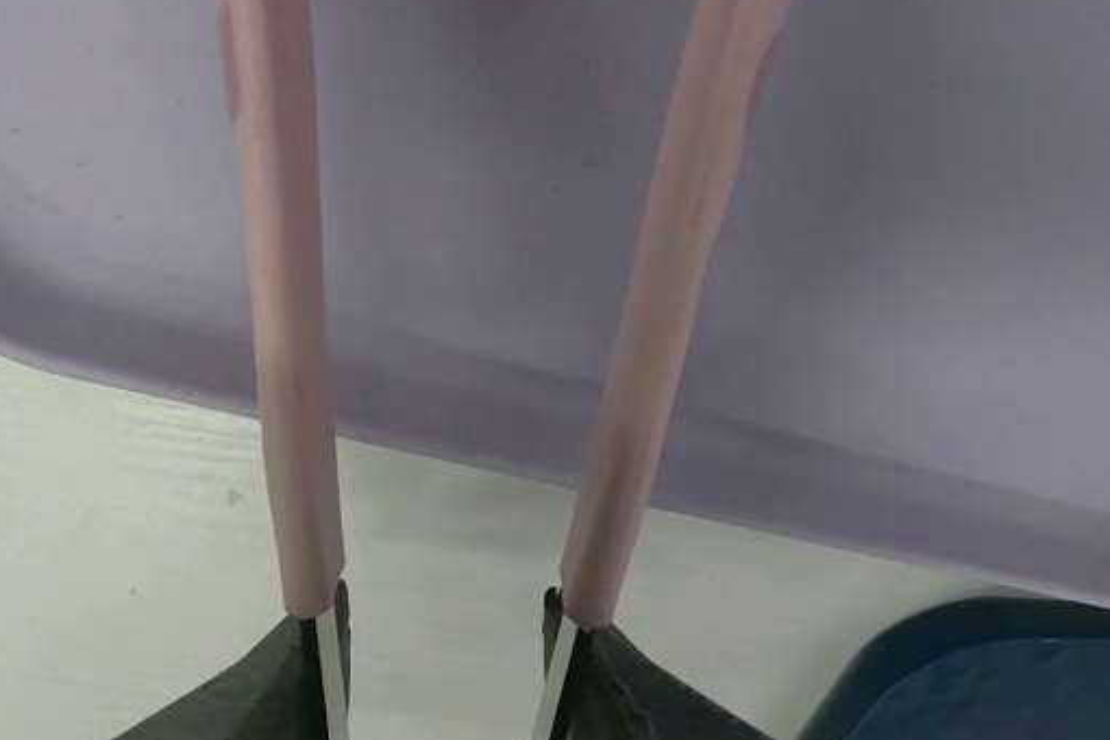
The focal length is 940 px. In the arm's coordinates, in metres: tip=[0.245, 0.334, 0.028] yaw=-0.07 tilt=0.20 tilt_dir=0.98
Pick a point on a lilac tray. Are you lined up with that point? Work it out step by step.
Lilac tray: pixel (1039, 331)
Going straight down, the gripper lands at: (434, 522)
Error right in the picture: about 0.093 m
Error up in the picture: about 0.036 m
Picture right, in the arm's axes = (cos(yaw), sin(yaw)) = (cos(-0.07), sin(-0.07)) = (0.998, -0.070)
Picture up, in the arm's axes = (-sin(yaw), cos(yaw)) = (0.070, 0.998)
Move = error right * picture right + error up * picture up = 0.093 * (0.998, -0.070) + 0.036 * (0.070, 0.998) = (0.095, 0.029) m
Target = tip + move = (0.245, 0.334) + (0.095, 0.029) = (0.340, 0.363) m
Distance to move = sqrt(0.095^2 + 0.029^2) = 0.099 m
Lined up (within 0.02 m)? 0.099 >= 0.02, so no
